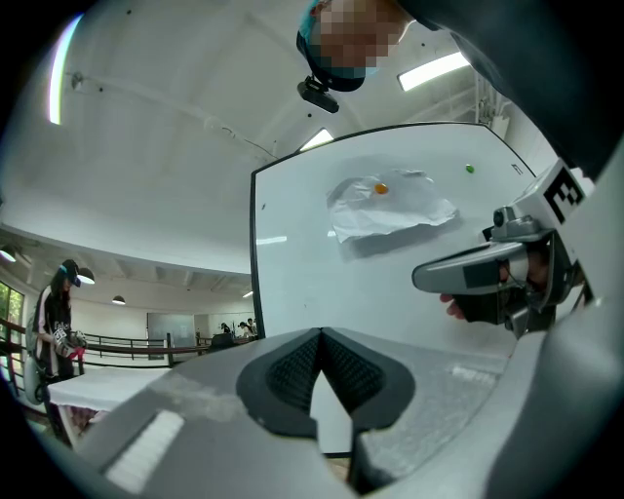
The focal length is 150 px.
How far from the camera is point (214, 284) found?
129.04 inches

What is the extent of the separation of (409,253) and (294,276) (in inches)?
9.86

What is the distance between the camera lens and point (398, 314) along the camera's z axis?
247 mm

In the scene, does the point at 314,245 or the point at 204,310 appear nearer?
the point at 314,245

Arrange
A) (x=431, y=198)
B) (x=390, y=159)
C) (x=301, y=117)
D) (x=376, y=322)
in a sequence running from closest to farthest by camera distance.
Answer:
(x=376, y=322)
(x=431, y=198)
(x=390, y=159)
(x=301, y=117)

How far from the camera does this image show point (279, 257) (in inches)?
13.65

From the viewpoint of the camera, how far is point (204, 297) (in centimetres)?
328.1

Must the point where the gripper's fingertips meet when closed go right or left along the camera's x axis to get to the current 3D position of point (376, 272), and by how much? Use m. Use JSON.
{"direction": "right", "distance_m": 0.118}

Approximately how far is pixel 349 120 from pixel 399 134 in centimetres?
224.3

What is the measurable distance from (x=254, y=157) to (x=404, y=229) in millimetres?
2562

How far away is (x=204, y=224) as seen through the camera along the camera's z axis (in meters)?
2.342

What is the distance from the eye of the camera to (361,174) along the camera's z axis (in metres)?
0.370

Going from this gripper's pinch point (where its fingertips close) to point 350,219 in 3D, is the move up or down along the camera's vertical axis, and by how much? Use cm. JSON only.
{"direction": "up", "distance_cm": 12.2}

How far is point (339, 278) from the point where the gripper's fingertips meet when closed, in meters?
0.194

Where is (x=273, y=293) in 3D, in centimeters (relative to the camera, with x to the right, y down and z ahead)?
(-9.4, 9.8, 32.0)

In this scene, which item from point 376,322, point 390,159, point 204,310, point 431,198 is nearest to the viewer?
point 376,322

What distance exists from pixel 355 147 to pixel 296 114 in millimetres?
2100

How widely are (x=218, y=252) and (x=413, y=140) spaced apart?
2.989m

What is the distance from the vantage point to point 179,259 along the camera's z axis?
186.2 cm

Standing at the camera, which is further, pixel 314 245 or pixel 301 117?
pixel 301 117

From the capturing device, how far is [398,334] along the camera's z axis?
0.767 feet

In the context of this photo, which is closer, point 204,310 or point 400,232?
point 400,232

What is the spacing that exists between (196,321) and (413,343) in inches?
181.00

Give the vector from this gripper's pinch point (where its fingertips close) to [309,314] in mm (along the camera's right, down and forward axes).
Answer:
(-19, 77, 178)

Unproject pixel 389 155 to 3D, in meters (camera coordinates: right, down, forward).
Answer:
(0.227, -0.291, 0.373)

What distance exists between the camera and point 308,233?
350mm

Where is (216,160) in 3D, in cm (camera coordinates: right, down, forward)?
(-153.5, -142.6, 183.7)
